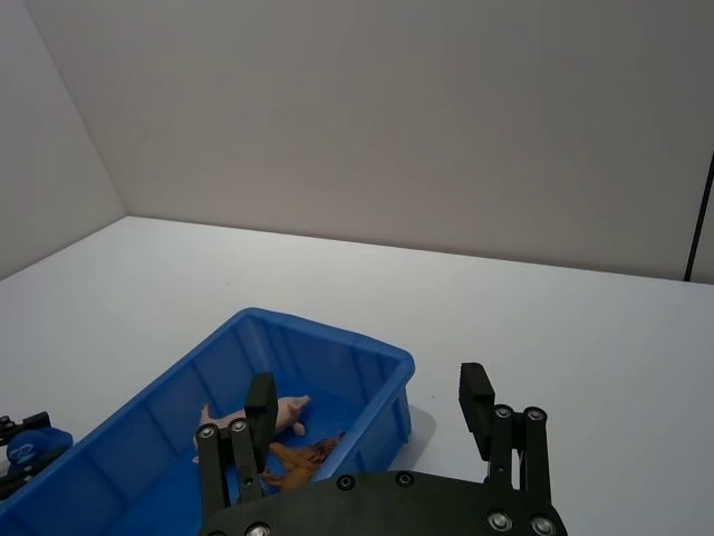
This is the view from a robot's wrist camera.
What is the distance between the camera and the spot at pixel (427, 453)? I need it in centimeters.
The depth is 32.2 centimeters.
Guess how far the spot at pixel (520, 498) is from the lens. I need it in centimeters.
Looks like 10.7 centimeters.
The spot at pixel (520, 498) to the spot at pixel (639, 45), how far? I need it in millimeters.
381 millimeters
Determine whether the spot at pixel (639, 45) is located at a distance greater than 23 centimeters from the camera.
yes
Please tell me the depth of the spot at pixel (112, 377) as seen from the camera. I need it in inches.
Maybe 18.9 inches.
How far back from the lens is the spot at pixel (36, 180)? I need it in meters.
I'd say 0.792 meters.
